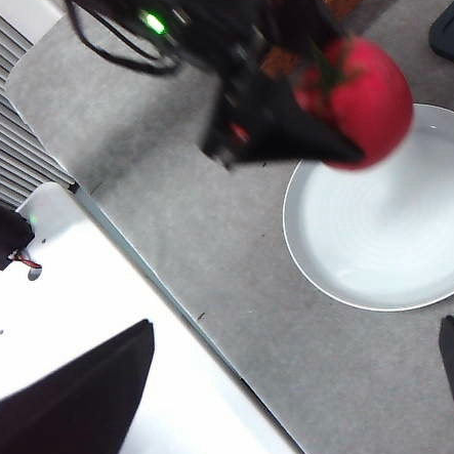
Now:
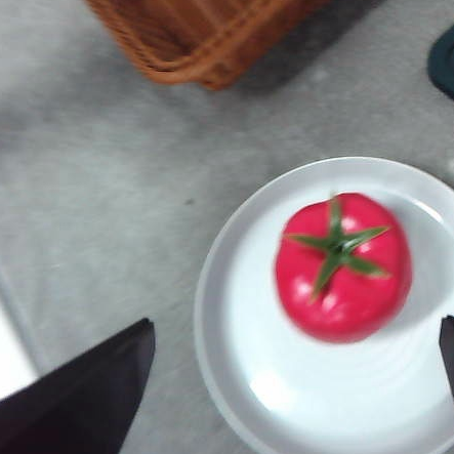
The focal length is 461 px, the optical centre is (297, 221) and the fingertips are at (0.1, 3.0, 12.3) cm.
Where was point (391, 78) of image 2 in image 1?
[404, 54]
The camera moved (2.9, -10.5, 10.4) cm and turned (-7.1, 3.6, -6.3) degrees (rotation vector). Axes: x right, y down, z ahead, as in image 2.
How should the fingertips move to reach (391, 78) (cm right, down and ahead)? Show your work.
In image 1: (404, 54)
Lens distortion: small
With the camera's turn undone = (404, 54) rotated by (7.1, -3.6, 6.3) degrees = (400, 1)
Parallax in y = 1 - 78 = -77 px
Pixels from centre = 1 - 221 = -220 px
Depth = (focal length · move down - pixels from centre · move ahead) / parallax = (461 · (-10.5) - (-220) · 10.4) / (-77) = (-4840.5 - (-2288)) / (-77) = -2552.5 / (-77) = 33.1 cm
Right of the camera = (x - centre x) · depth / focal length = (391 - 297) · 33.1 / 461 = 6.7 cm
Down from the camera = (y - centre y) · depth / focal length = (78 - 221) · 33.1 / 461 = -10.3 cm
From the fingertips = (right, down, depth) - fingertips = (6.7, -10.3, 33.1) - (0.1, 3.0, 12.3) = (6.6, -13.3, 20.8) cm
Would the fingertips close on that exact spot? no
